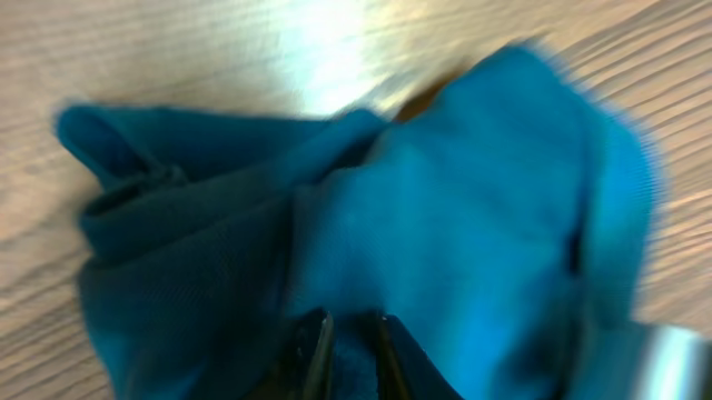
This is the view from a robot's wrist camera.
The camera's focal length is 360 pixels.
sensor-to-pixel (553, 135) distance: 165 mm.
less depth (pixel (494, 136) vs pixel (109, 183)): Pixel (109, 183).
pixel (199, 60) depth estimate: 145 mm.
pixel (312, 153) z distance from camera: 150 mm.
pixel (89, 102) depth from viewpoint: 138 mm.
